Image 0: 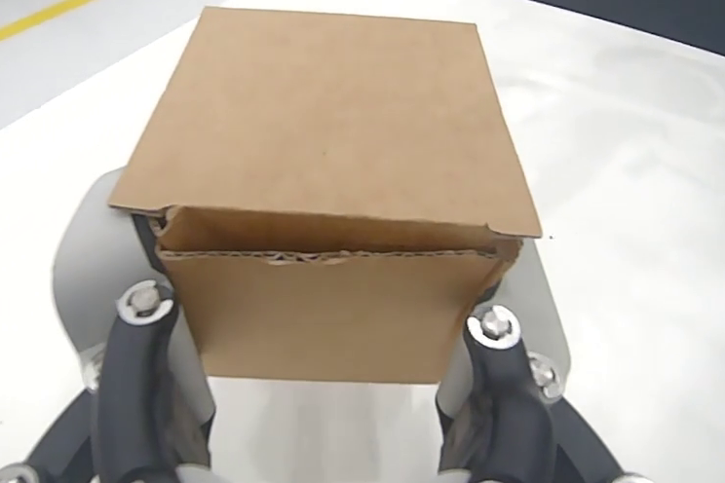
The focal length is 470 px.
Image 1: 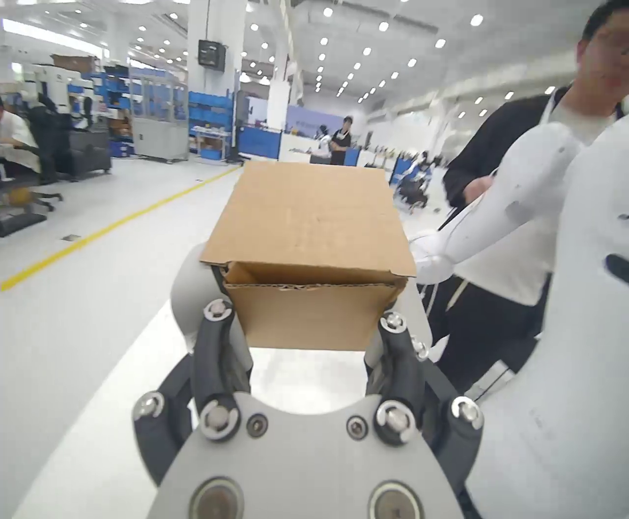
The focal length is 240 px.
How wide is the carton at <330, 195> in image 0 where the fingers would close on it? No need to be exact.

About 0.09 meters.

